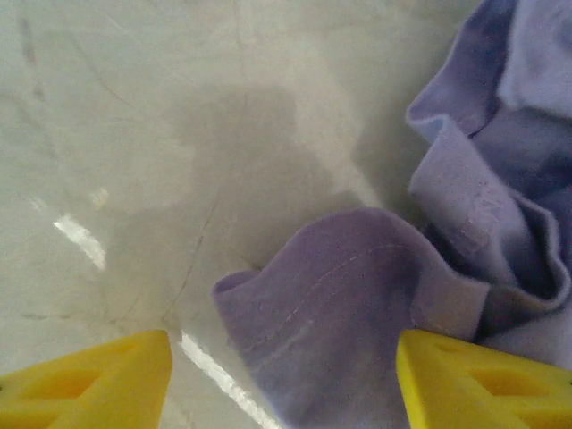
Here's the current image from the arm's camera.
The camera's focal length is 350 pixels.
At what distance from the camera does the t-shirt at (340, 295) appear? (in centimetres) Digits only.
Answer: 9.2
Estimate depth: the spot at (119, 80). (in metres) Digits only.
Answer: 0.084
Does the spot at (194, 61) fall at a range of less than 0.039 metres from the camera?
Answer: no
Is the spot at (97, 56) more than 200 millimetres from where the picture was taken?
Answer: no
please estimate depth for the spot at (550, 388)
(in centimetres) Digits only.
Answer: 6.2
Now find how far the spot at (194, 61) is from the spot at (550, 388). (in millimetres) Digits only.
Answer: 100
